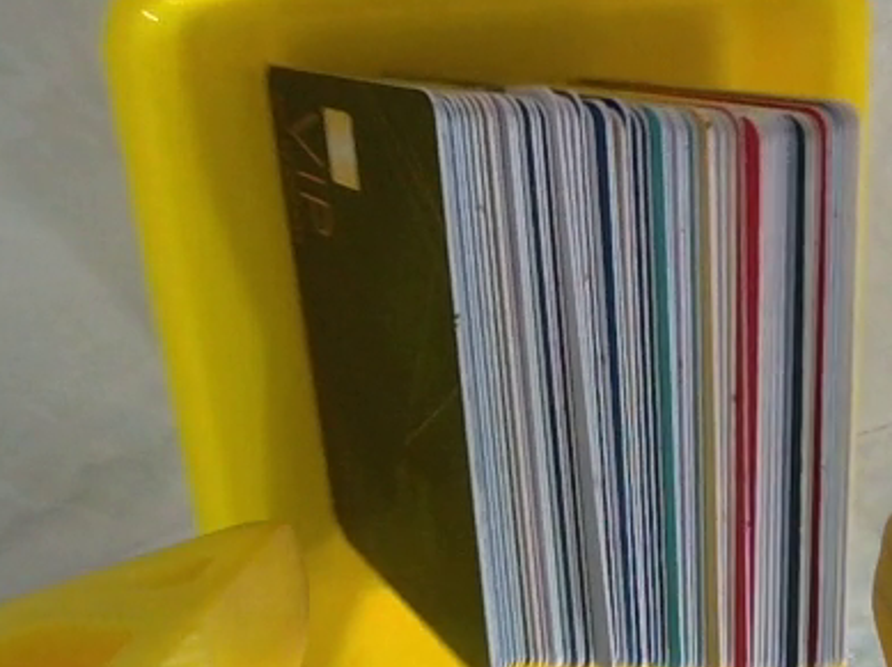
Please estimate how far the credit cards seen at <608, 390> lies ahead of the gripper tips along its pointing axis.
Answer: About 24 millimetres.
